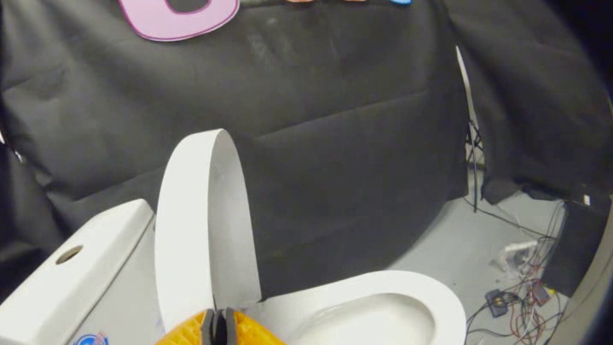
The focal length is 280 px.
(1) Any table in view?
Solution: No
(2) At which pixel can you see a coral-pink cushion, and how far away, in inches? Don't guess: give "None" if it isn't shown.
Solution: None
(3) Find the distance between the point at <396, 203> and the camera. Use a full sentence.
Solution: Relative to the camera, the point at <396, 203> sits at a depth of 34.5in.
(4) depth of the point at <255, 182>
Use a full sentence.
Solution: The camera depth at the point at <255, 182> is 25.8in.
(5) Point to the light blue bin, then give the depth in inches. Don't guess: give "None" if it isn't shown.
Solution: None
